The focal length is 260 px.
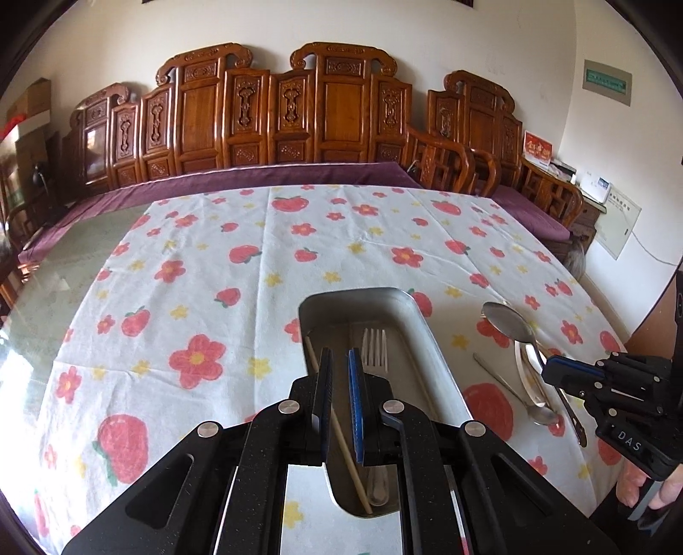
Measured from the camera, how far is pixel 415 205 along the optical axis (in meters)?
0.58

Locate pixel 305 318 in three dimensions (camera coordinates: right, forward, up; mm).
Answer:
(-36, 266, -29)

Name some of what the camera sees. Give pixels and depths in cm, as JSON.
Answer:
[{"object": "metal tray", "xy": [410, 316], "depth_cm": 27.7}, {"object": "carved wooden bench", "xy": [299, 115], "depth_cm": 102.4}, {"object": "large metal spoon", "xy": [508, 320], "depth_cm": 17.4}, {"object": "metal fork", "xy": [375, 346], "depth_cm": 28.2}, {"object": "small metal spoon", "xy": [538, 412], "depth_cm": 22.2}]

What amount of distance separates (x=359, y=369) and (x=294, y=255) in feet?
1.05

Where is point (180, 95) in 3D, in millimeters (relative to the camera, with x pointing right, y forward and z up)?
(-787, 831, 956)

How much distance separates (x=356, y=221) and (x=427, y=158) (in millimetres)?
723

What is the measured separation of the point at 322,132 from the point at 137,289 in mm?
1089

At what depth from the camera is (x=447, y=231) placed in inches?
19.82

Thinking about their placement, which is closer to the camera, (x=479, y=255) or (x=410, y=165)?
(x=479, y=255)

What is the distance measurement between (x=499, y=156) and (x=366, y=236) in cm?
138.6

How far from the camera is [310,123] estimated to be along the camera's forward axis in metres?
1.05

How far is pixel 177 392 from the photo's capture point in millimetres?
219

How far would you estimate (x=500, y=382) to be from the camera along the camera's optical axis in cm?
25.6

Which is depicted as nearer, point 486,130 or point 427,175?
point 427,175

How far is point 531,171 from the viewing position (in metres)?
1.16

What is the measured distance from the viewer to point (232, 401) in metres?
0.22

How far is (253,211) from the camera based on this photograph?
0.50 meters

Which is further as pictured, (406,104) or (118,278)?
(406,104)
